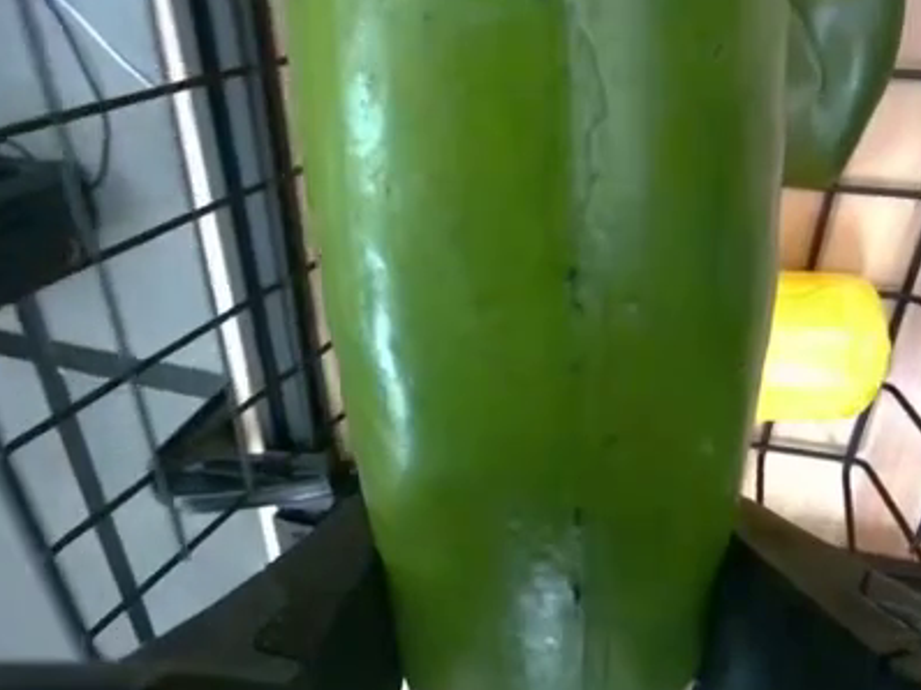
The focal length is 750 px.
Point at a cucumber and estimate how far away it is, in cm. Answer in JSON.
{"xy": [538, 320], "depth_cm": 6.4}
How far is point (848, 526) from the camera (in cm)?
24.4
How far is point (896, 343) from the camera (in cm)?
21.0
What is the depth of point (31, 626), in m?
2.24
